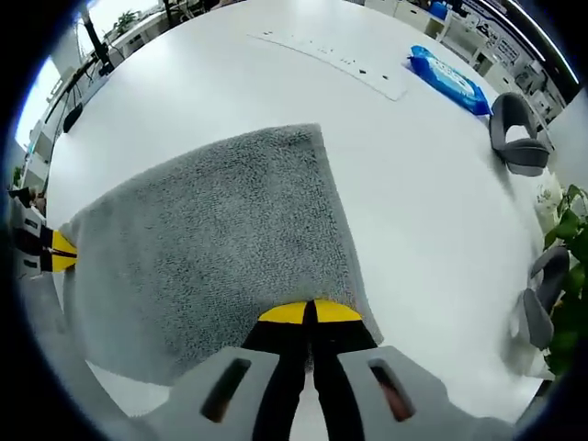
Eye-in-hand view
> Judging by depth only, is the towel at x=211, y=248 nearer to the viewer than the spot at pixel x=430, y=250? Answer in JSON.
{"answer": true}
> What's the depth of the spot at pixel x=215, y=164 in this frame (centimeters)? Answer in JSON.
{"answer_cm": 12.9}
> Which of the two, the spot at pixel x=316, y=209 or the spot at pixel x=452, y=222, is further from the camera? Answer in JSON.
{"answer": "spot at pixel x=452, y=222"}
> What's the distance from my viewpoint to the spot at pixel x=356, y=197 (centimeters)? Answer in JSON.
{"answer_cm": 14.6}
> What's the camera's distance to the spot at pixel x=385, y=63 (centimeters)? Answer in JSON.
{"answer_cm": 21.6}
